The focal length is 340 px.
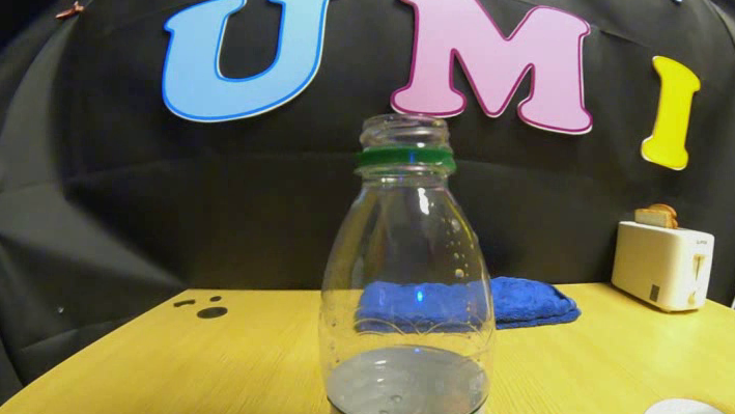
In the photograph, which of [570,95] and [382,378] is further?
[570,95]

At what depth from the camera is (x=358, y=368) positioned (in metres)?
0.09

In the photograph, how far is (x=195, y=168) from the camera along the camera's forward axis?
51.9 centimetres

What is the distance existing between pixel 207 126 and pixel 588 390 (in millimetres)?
654

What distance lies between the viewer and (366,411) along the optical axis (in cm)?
8.5

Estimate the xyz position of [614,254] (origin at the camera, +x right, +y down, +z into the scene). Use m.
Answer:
(0.521, 0.088, 0.570)

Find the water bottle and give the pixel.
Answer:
(408,343)

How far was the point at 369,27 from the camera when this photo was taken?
1.528 feet

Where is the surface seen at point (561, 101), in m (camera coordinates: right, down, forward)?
(0.315, -0.228, 0.485)

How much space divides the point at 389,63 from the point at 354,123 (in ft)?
0.40

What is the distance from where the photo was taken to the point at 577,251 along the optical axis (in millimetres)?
568

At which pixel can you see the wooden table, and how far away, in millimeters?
[161,374], 295 millimeters

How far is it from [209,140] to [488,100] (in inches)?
17.55

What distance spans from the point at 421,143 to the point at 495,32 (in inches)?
20.30

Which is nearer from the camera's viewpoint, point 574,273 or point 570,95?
point 570,95

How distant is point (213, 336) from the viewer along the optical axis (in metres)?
0.41

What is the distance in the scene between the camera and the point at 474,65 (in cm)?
47.5

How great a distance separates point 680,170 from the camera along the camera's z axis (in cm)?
50.4

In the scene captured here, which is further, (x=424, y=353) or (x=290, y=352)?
(x=290, y=352)
